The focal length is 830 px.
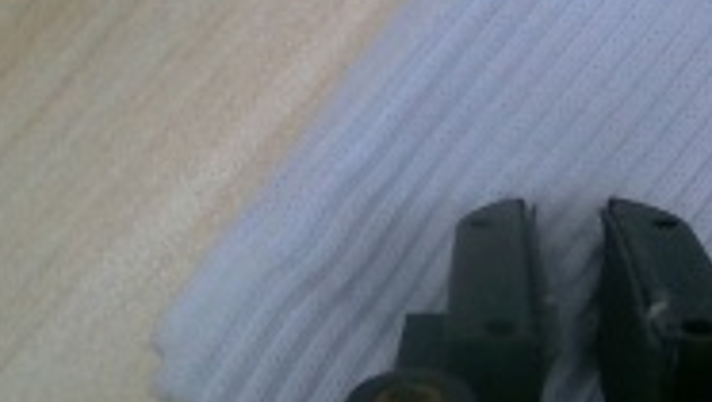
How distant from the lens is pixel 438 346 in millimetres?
76

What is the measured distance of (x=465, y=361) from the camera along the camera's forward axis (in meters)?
0.064

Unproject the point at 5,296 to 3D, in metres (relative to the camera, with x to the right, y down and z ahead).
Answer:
(-0.045, 0.013, 0.117)

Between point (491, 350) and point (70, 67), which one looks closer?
point (491, 350)

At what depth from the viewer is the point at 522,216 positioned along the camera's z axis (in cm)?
8.7

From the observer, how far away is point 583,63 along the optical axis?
10.0 cm

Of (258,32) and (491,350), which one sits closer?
(491,350)

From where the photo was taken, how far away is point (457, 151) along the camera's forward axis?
0.100 m

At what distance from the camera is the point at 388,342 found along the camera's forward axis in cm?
9.8

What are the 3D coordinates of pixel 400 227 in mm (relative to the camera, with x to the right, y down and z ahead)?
(6, 3, 100)

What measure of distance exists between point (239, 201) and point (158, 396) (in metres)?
0.028

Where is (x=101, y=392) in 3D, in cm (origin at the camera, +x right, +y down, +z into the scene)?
(-3.3, 2.5, 11.6)

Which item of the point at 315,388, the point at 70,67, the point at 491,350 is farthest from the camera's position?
the point at 70,67

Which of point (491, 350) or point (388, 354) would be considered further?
point (388, 354)

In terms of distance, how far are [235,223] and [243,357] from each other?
22 millimetres

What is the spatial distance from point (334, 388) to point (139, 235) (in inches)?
1.43

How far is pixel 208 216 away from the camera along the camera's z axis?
0.116m

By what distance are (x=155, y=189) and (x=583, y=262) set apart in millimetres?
58

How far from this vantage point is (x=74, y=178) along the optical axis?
0.117 m

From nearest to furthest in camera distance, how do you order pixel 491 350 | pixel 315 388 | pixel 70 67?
1. pixel 491 350
2. pixel 315 388
3. pixel 70 67

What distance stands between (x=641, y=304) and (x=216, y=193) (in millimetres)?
65

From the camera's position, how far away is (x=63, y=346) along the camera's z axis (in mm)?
116

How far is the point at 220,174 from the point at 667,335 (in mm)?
70
